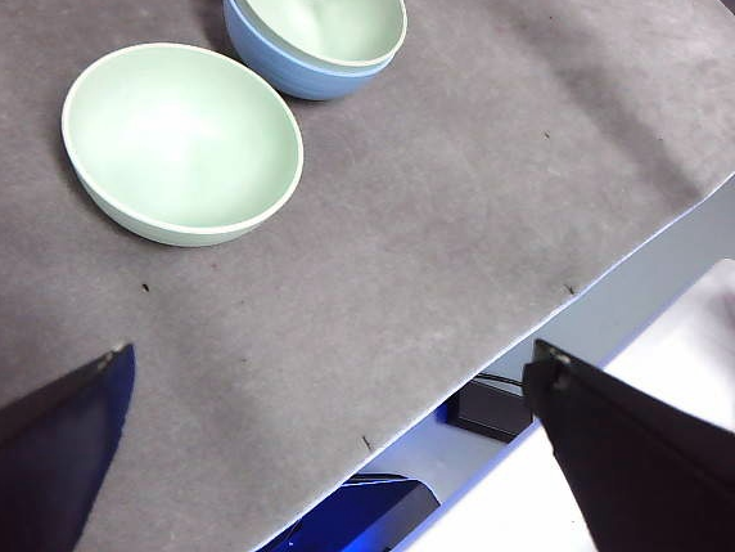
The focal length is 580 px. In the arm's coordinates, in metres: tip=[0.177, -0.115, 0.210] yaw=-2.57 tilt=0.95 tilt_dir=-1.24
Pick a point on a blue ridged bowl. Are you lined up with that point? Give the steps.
Blue ridged bowl: pixel (284, 70)
Where the gripper would land, going straight down: (206, 500)
Offset right in the image: about 0.017 m
Offset up in the image: about 0.267 m
Image right, in the arm's axes = (cos(yaw), sin(yaw)) = (cos(-2.57), sin(-2.57)) = (-0.841, -0.541)
Image up, in the arm's axes = (-sin(yaw), cos(yaw)) = (0.541, -0.841)
Move = offset right * image right + offset up * image up = 0.017 * (-0.841, -0.541) + 0.267 * (0.541, -0.841) = (0.130, -0.234) m
New position = tip + move = (0.177, -0.115) + (0.130, -0.234) = (0.307, -0.349) m
Distance to move = sqrt(0.130^2 + (-0.234)^2) = 0.268 m
Lined up (within 0.02 m)? 0.268 >= 0.02, so no
